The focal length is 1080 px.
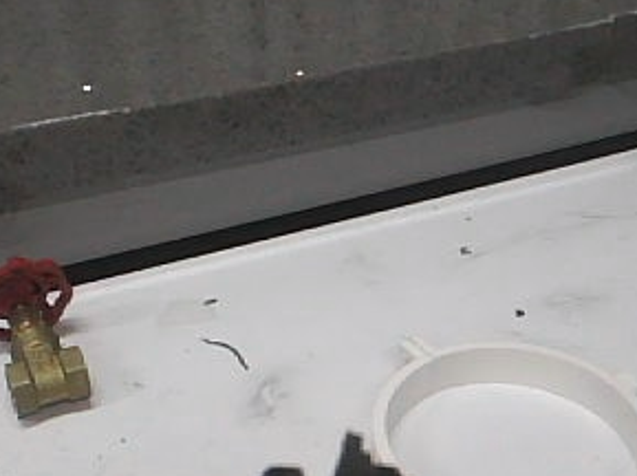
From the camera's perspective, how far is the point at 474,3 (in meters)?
0.667

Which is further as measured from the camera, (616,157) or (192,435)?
(616,157)

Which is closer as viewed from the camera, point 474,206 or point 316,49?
point 316,49

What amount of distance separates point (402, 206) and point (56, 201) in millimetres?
209

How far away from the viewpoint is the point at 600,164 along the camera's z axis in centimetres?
69.8

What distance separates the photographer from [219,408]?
0.496 m

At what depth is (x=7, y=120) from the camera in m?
0.532

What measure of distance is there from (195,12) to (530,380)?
1.002 feet

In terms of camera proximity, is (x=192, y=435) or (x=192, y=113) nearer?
(x=192, y=435)

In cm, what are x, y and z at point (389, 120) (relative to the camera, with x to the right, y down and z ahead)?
(4.0, -6.6, 61.1)

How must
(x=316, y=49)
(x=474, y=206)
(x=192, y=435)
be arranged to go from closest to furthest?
(x=192, y=435) → (x=316, y=49) → (x=474, y=206)

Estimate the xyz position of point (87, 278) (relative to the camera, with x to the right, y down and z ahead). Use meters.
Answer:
(-0.126, 0.022, 0.590)

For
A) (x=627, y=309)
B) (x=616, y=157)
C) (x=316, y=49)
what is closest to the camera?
(x=627, y=309)

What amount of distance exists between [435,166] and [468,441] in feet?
0.735

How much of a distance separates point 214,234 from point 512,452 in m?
0.227

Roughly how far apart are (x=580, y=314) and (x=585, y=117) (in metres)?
0.174

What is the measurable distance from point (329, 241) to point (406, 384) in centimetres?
15.5

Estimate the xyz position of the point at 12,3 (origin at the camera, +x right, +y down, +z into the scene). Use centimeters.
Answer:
(-18.5, -14.1, 66.9)

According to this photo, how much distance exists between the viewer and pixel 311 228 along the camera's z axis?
635 mm

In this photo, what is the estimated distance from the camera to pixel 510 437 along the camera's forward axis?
476mm

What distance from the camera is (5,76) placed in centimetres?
57.8

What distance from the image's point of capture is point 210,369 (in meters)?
0.521

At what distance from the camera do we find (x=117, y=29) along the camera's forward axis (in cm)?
63.2
